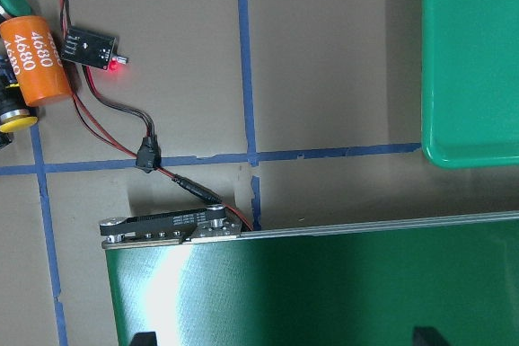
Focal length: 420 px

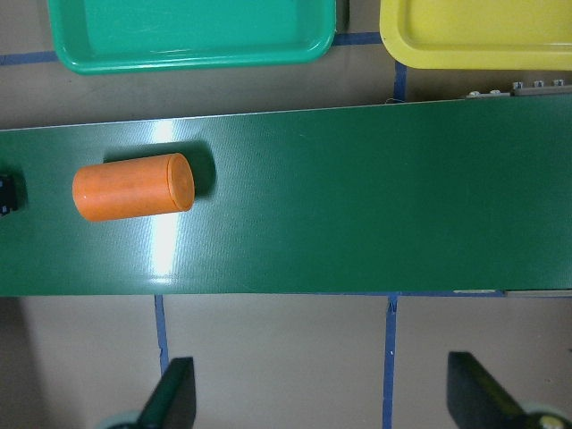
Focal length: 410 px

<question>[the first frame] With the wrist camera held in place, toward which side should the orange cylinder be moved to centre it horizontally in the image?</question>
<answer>right</answer>
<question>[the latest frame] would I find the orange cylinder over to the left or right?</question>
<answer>left</answer>
